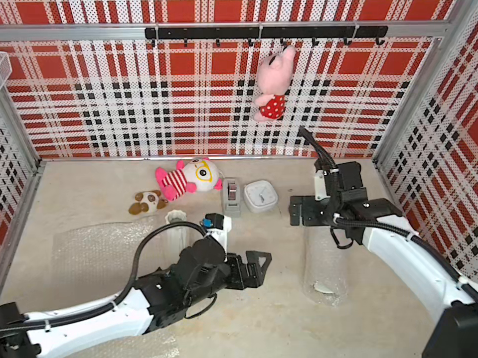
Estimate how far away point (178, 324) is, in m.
0.878
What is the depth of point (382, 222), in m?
0.580
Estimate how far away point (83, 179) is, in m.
1.222
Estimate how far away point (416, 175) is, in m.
1.087
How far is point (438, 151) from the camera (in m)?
0.989
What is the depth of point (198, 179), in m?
1.090
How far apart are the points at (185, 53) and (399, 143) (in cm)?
74.0
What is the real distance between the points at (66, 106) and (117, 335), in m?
0.801
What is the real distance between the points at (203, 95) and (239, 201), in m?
0.339
